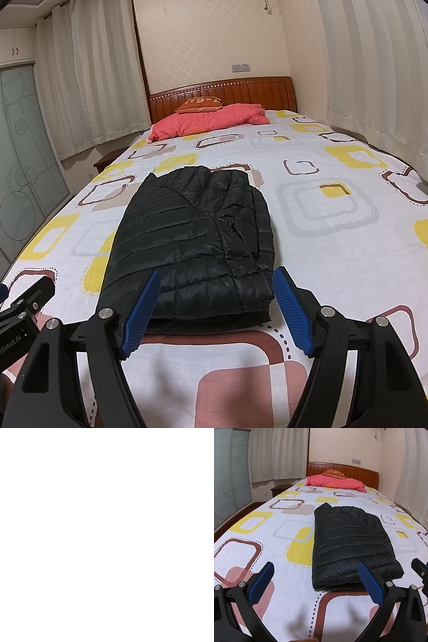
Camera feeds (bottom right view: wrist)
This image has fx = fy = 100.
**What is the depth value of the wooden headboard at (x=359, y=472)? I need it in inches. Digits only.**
59.4

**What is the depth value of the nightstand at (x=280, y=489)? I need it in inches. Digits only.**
61.7

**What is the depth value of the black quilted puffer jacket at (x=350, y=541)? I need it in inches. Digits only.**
10.6

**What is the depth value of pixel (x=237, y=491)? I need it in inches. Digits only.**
58.0

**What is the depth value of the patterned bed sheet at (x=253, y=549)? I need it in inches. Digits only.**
12.8

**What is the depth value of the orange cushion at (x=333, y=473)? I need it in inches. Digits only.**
51.7

